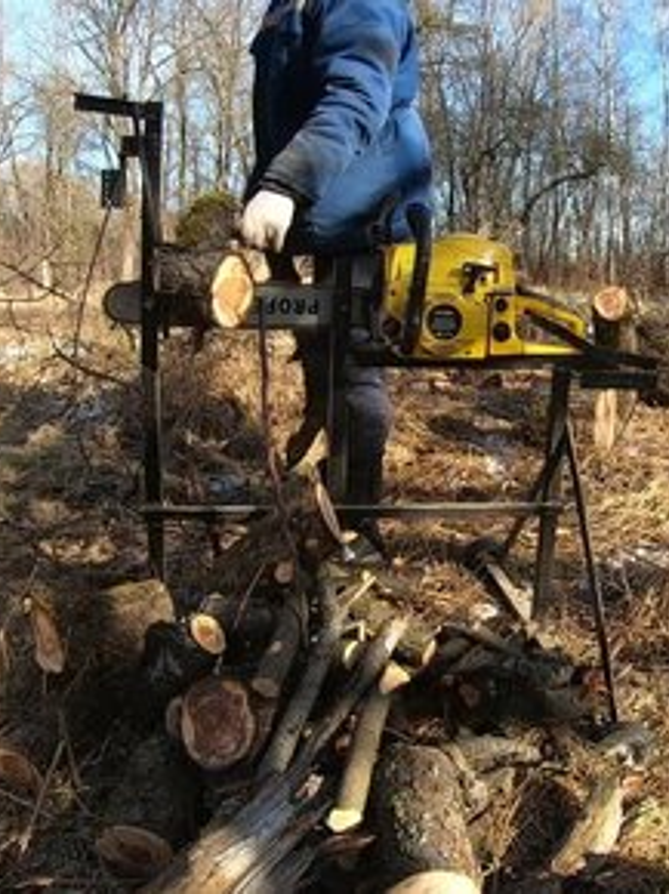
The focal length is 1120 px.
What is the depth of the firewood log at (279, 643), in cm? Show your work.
Edges: (302, 599), (261, 698)
Physical size ≈ 26.4 cm
Size in pixels = √((302 − 261)² + (698 − 599)²) = 107 px
Distance = focal length × physical size / size in pixels = 1120 × 26.4 / 107 = 276.3 cm
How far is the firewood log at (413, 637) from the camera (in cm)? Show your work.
Edges: (351, 612), (435, 648)
Physical size ≈ 24.2 cm
Size in pixels = √((435 − 351)² + (648 − 612)²) = 91 px
Distance = focal length × physical size / size in pixels = 1120 × 24.2 / 91 = 297.8 cm
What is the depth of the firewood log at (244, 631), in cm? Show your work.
Edges: (198, 614), (280, 615)
Physical size ≈ 21.6 cm
Size in pixels = √((280 − 198)² + (615 − 614)²) = 82 px
Distance = focal length × physical size / size in pixels = 1120 × 21.6 / 82 = 295.0 cm
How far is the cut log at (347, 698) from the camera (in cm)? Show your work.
Edges: (401, 615), (299, 770)
Physical size ≈ 45.6 cm
Size in pixels = √((401 − 299)² + (770 − 615)²) = 186 px
Distance = focal length × physical size / size in pixels = 1120 × 45.6 / 186 = 274.6 cm
